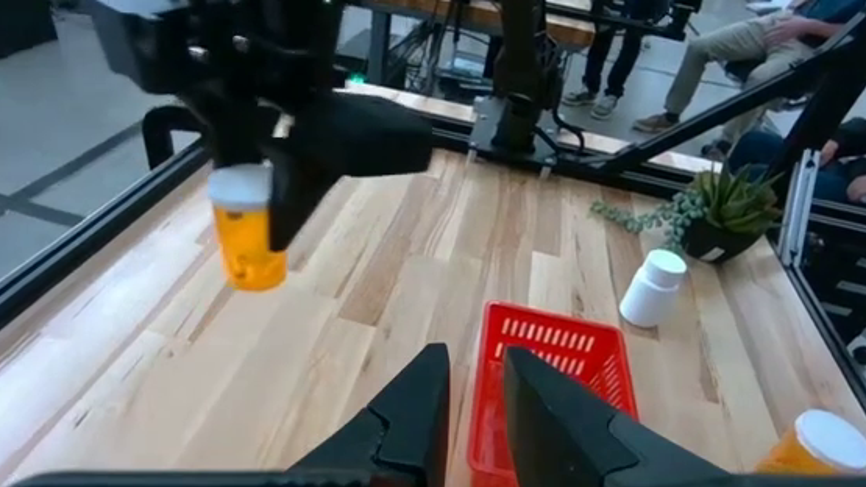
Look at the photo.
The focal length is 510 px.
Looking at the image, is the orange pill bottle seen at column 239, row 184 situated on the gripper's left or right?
I'd say left.
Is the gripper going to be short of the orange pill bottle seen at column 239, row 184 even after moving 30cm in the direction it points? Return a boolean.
False
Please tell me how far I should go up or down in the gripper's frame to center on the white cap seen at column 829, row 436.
The gripper should go 16.0cm down.
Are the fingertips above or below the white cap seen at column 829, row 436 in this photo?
The fingertips appear above the white cap seen at column 829, row 436 in the photo.
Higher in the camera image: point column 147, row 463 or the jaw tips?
The jaw tips are higher in the camera image.
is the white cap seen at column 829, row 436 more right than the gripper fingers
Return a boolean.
True
